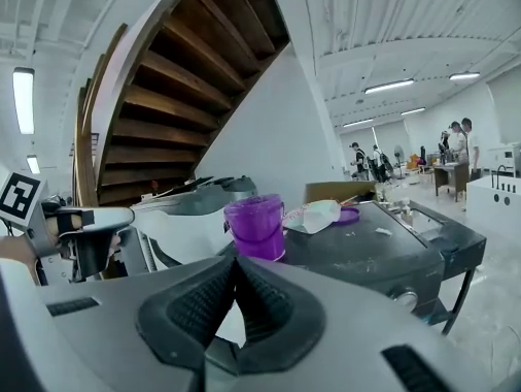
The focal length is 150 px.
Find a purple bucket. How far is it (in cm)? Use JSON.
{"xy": [253, 220], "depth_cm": 37.0}
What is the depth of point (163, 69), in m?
0.892
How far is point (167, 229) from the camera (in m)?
0.630
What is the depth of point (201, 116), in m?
1.583
